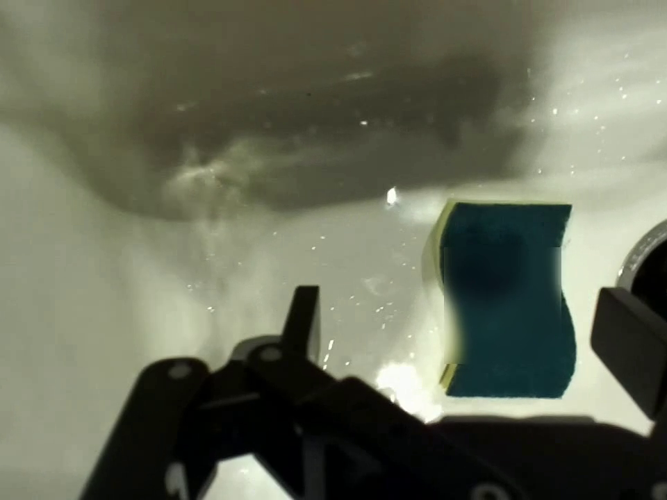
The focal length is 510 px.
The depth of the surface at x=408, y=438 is 81 millimetres.
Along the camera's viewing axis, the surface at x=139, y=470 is 83 millimetres out.
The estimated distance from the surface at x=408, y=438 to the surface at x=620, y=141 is 274 millimetres.
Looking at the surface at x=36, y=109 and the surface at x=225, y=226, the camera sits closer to the surface at x=36, y=109.
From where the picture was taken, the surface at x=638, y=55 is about 275 millimetres away.
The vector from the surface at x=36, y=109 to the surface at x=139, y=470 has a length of 199 millimetres.
